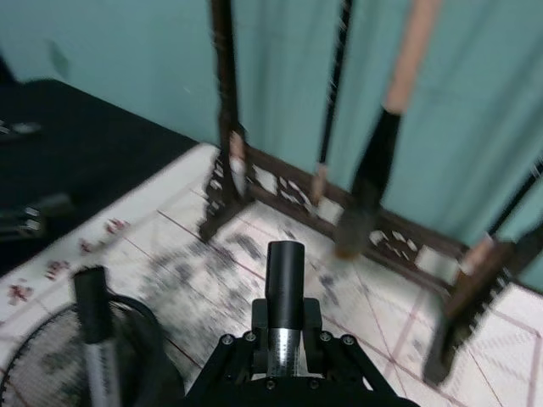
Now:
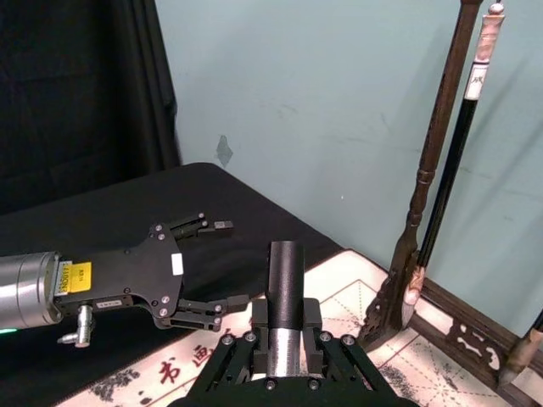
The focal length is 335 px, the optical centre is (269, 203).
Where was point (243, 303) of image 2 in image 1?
[62, 202]
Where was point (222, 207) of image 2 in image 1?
[68, 124]
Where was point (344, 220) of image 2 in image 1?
[196, 114]
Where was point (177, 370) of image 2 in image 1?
[29, 289]
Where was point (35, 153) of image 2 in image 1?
out of view
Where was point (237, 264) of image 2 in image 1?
[88, 177]
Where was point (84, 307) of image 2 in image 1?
out of view
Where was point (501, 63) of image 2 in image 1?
out of view
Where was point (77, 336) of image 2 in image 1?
out of view
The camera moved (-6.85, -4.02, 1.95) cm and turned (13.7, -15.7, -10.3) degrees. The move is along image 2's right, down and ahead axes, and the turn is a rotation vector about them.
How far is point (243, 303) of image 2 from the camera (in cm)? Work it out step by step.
Match in image 1: (62, 202)
Lens distortion: small
Corrected for the turn = (62, 202) rotated by (-13.7, 15.7, 10.3) degrees = (167, 253)
Parallax in x = 167 - 243 = -76 px
Pixels from centre = 167 - 269 = -102 px
Depth = (focal length · move right - pixels from centre · move ahead) / parallax = (335 · (-6.85) - (-102) · 1.95) / (-76) = (-2294.75 - (-198.9)) / (-76) = -2095.85 / (-76) = 27.6 cm
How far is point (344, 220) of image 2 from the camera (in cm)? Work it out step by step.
Match in image 1: (196, 114)
Lens distortion: small
Corrected for the turn = (196, 114) rotated by (-13.7, 15.7, 10.3) degrees = (299, 194)
Parallax in x = 299 - 344 = -45 px
Pixels from centre = 299 - 269 = 30 px
Depth = (focal length · move right - pixels from centre · move ahead) / parallax = (335 · (-6.85) - 30 · 1.95) / (-45) = (-2294.75 - 58.5) / (-45) = -2353.25 / (-45) = 52.3 cm
